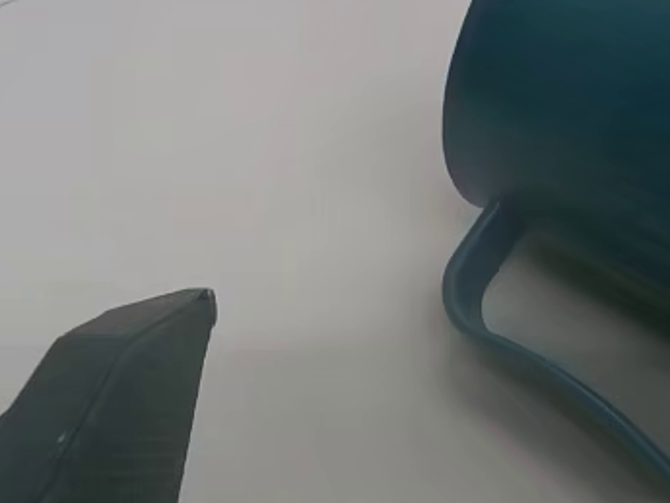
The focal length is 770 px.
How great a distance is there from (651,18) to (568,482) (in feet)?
0.268

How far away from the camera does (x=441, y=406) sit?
150 millimetres

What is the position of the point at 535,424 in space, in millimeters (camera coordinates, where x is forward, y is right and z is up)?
(143, 38, -33)

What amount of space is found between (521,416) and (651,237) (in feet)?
0.147

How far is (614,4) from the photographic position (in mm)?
123

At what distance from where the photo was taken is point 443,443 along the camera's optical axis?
0.144 m

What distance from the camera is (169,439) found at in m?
0.085

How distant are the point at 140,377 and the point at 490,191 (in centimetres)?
9.0

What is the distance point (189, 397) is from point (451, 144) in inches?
3.10

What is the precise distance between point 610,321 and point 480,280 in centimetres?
2.9

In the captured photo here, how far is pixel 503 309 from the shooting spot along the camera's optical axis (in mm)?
163

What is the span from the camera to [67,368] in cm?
7.4

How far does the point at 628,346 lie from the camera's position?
0.494ft

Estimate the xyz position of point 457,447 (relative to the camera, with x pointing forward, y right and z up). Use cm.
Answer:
(14.3, 2.3, -3.7)

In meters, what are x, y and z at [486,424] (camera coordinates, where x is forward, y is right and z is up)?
(0.146, 0.029, -0.034)

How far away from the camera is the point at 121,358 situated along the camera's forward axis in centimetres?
7.4

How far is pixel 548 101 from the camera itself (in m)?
0.128
